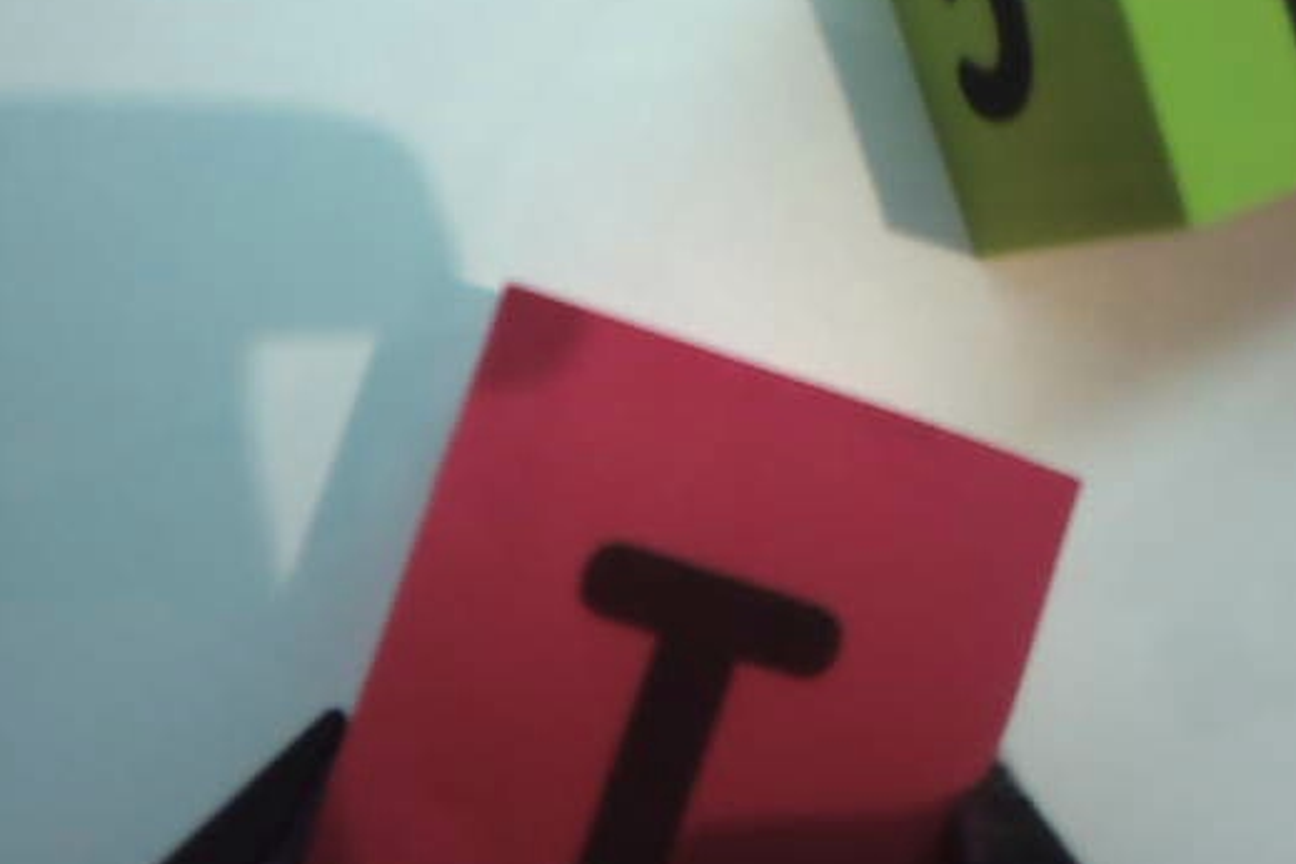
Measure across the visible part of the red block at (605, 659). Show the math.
Actual size ≈ 4.6 cm
Opposite edges: (401, 591), (971, 783)
Size in pixels = √((971 - 401)² + (783 - 591)²) = 601 px
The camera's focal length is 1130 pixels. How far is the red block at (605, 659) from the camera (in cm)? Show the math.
Depth = focal length × actual size / size in pixels = 1130 × 4.6 / 601 = 8.6 cm
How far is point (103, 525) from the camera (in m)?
0.126
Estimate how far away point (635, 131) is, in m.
0.137
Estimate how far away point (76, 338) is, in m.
0.126
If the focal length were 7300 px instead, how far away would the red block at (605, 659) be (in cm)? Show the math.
Depth = focal length × actual size / size in pixels = 7300 × 4.6 / 601 = 55.9 cm
